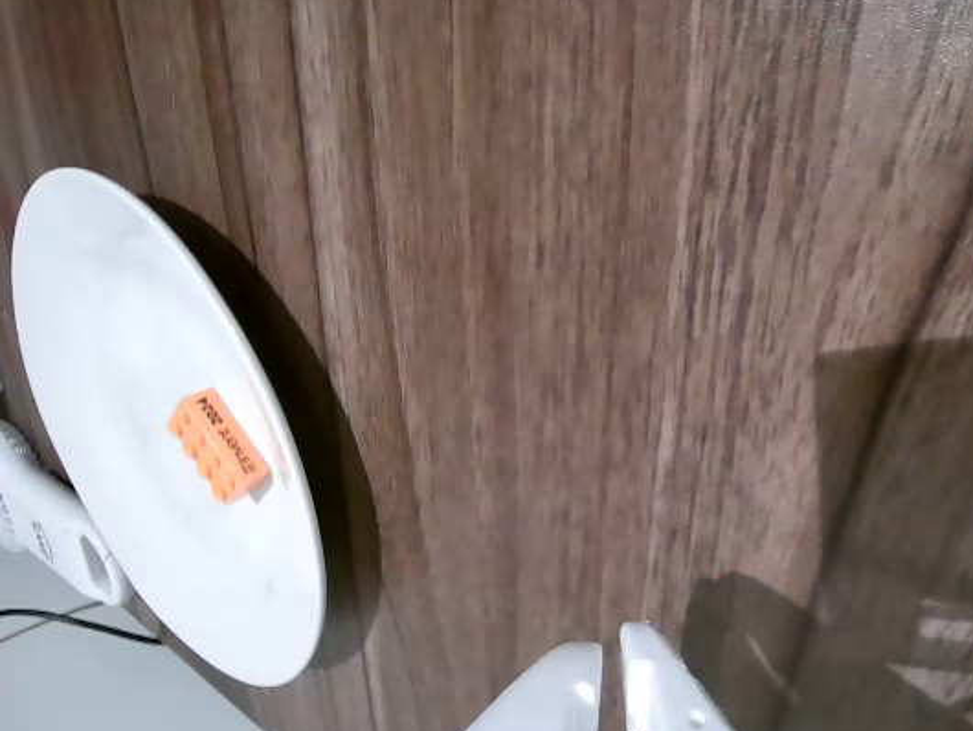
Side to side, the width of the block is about 0.022 m.
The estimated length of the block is 0.043 m.
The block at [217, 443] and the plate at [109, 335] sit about 0.103 m from each other.
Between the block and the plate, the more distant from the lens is the plate.
